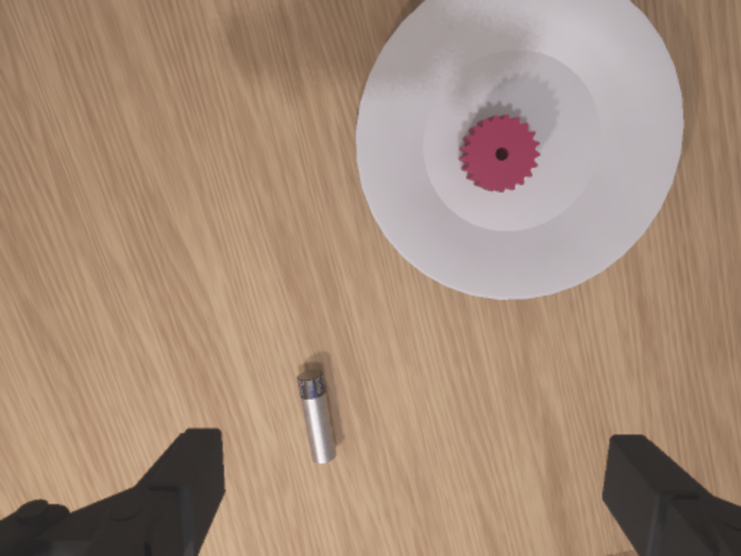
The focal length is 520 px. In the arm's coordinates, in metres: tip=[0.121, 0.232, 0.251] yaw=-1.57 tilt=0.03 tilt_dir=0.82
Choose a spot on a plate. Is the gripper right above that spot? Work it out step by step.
Plate: pixel (578, 115)
Where the gripper would land: (393, 257)
Gap right in the picture: about 0.114 m
Gap up in the picture: about 0.095 m
Picture right, in the arm's axes = (cos(yaw), sin(yaw)) = (cos(-1.57), sin(-1.57)) = (0.001, -1.000)
Picture up, in the arm's axes = (-sin(yaw), cos(yaw)) = (1.000, 0.001)
Move = gap right * picture right + gap up * picture up = 0.114 * (0.001, -1.000) + 0.095 * (1.000, 0.001) = (0.095, -0.114) m
Target = tip + move = (0.121, 0.232) + (0.095, -0.114) = (0.216, 0.118) m
Distance to move = sqrt(0.095^2 + (-0.114)^2) = 0.148 m
Lined up (within 0.02 m)? 0.148 >= 0.02, so no
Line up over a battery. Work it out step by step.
Battery: pixel (317, 416)
Where the gripper would land: (393, 257)
Gap right in the picture: about -0.051 m
Gap up in the picture: about -0.112 m
Picture right, in the arm's axes = (cos(yaw), sin(yaw)) = (cos(-1.57), sin(-1.57)) = (0.001, -1.000)
Picture up, in the arm's axes = (-sin(yaw), cos(yaw)) = (1.000, 0.001)
Move = gap right * picture right + gap up * picture up = -0.051 * (0.001, -1.000) + (-0.112) * (1.000, 0.001) = (-0.112, 0.051) m
Target = tip + move = (0.121, 0.232) + (-0.112, 0.051) = (0.009, 0.283) m
Distance to move = sqrt((-0.112)^2 + 0.051^2) = 0.123 m
Lined up to begin with (within 0.02 m)? 0.123 >= 0.02, so no
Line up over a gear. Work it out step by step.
Gear: pixel (511, 154)
Where the gripper would land: (393, 257)
Gap right in the picture: about 0.069 m
Gap up in the picture: about 0.070 m
Picture right, in the arm's axes = (cos(yaw), sin(yaw)) = (cos(-1.57), sin(-1.57)) = (0.001, -1.000)
Picture up, in the arm's axes = (-sin(yaw), cos(yaw)) = (1.000, 0.001)
Move = gap right * picture right + gap up * picture up = 0.069 * (0.001, -1.000) + 0.070 * (1.000, 0.001) = (0.070, -0.069) m
Target = tip + move = (0.121, 0.232) + (0.070, -0.069) = (0.191, 0.163) m
Distance to move = sqrt(0.070^2 + (-0.069)^2) = 0.098 m
Lined up to begin with (within 0.02 m)? 0.098 >= 0.02, so no
